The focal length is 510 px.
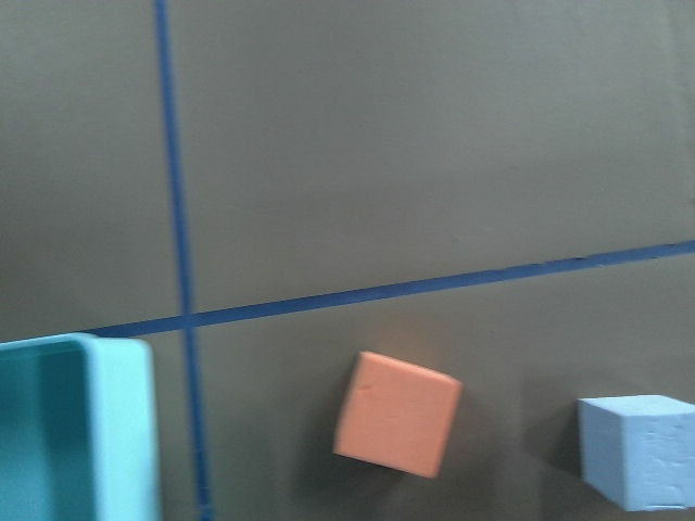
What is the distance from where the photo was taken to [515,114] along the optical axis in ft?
1.23

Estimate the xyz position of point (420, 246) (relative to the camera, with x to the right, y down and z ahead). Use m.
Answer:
(0.053, -0.012, 0.366)

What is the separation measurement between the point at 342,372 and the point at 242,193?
14.6 centimetres

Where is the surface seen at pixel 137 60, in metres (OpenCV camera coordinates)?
(-0.153, -0.148, 0.367)

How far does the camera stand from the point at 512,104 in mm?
376

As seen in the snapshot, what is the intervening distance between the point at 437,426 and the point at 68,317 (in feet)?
0.85

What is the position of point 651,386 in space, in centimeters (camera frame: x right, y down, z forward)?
(21.9, 8.9, 36.5)

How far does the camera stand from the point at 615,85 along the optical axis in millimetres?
381

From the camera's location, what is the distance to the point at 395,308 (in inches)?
14.20

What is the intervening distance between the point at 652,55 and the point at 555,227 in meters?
0.16

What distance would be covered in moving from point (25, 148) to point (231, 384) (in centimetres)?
22.4

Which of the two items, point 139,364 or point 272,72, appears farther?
point 272,72

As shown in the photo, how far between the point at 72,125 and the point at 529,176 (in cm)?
33.3

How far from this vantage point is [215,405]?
350mm

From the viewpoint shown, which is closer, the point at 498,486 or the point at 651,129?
the point at 498,486

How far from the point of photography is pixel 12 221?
0.35 m

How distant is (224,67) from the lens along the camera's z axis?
1.212 feet

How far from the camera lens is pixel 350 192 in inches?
14.44

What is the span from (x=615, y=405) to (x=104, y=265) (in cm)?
35.9

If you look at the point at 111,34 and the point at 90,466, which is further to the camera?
the point at 111,34

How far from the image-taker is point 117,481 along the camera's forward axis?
290 millimetres
